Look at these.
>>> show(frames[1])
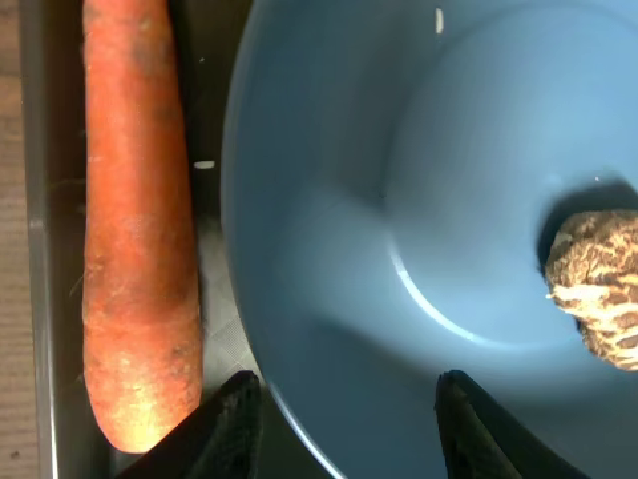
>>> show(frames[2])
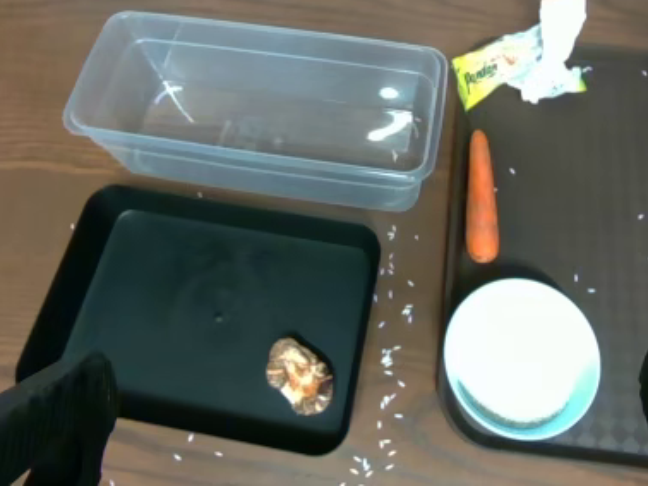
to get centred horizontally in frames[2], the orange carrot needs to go left.
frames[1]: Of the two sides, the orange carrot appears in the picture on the left.
